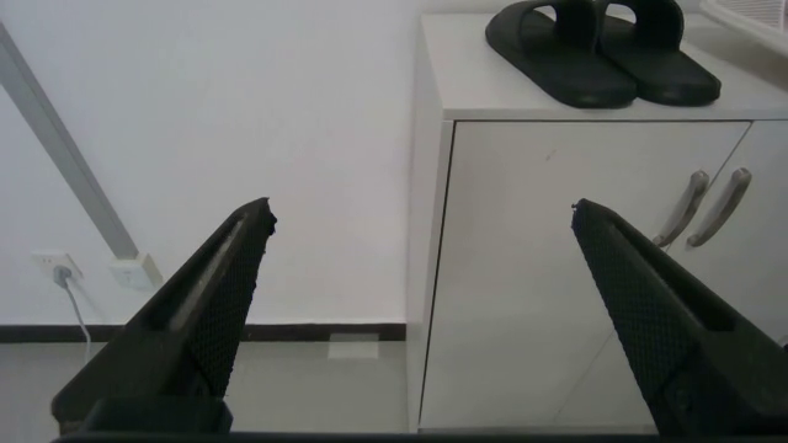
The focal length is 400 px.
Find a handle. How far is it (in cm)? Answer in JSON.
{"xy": [729, 202], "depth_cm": 34.9}
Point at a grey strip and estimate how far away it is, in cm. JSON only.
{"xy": [113, 231], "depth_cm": 69.2}
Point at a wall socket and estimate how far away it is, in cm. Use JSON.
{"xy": [51, 259], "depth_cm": 74.8}
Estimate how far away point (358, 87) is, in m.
0.549
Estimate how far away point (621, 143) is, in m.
0.314
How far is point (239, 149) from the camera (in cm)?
60.6
